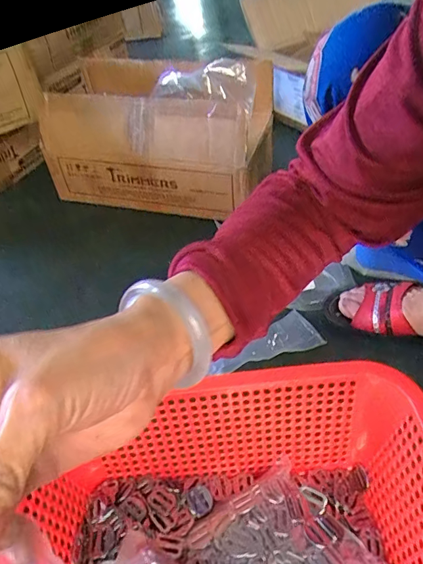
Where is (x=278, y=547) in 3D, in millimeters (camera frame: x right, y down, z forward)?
(62, 248, 408)

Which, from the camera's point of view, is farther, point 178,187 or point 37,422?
point 178,187

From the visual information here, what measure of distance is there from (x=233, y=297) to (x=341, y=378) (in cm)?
20.8

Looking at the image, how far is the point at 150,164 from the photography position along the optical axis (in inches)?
32.77

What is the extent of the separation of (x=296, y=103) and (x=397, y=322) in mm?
724

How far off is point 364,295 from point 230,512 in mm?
363

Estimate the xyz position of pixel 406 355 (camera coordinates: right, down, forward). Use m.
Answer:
(0.259, 0.097, 0.580)

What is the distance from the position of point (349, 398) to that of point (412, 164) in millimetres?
246

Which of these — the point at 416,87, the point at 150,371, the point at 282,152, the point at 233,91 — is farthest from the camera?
the point at 282,152

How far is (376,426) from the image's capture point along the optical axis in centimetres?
42.6

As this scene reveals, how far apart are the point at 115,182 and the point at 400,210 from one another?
2.285 ft

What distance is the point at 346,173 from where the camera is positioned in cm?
29.4

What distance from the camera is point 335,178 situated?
303mm

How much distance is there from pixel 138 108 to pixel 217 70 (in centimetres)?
17.4

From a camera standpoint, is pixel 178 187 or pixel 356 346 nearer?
pixel 356 346

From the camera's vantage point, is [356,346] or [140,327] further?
[356,346]

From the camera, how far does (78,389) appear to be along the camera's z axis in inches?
6.50

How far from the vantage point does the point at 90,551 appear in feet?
1.350

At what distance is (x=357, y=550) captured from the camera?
16.55 inches

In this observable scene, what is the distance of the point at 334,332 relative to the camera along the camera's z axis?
634 millimetres

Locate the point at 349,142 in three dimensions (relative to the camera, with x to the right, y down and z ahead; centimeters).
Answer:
(9.0, -9.0, 28.5)

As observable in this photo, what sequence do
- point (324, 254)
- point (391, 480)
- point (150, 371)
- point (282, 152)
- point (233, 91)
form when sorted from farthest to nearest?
1. point (282, 152)
2. point (233, 91)
3. point (391, 480)
4. point (324, 254)
5. point (150, 371)

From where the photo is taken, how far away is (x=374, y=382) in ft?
1.322
